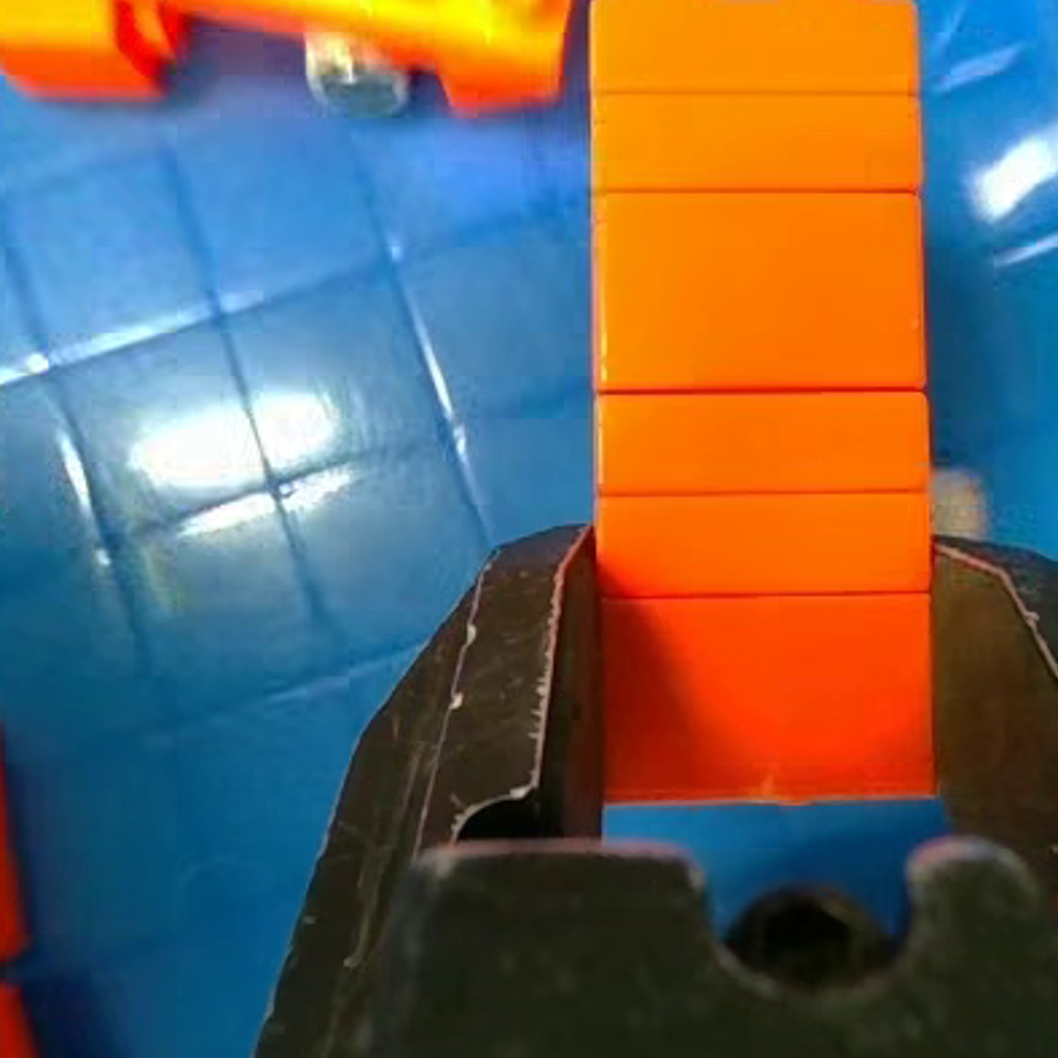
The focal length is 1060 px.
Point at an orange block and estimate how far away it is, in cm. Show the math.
Pixel: (737, 696)
Endpoints: (766, 600), (769, 798)
Span in pixels = √((769 − 766)² + (798 − 600)²) = 198 px
True span ≈ 1.9 cm
Depth = focal length × true span / span in pixels = 1060 × 1.9 / 198 = 10.2 cm
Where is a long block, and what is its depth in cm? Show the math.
Pixel: (726, 291)
Endpoints: (597, 292), (922, 292)
Span in pixels = 922 − 597 = 325 px
True span ≈ 3.2 cm
Depth = focal length × true span / span in pixels = 1060 × 3.2 / 325 = 10.4 cm
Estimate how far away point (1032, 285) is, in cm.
14.0
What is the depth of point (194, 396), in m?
0.138
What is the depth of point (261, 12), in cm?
12.3
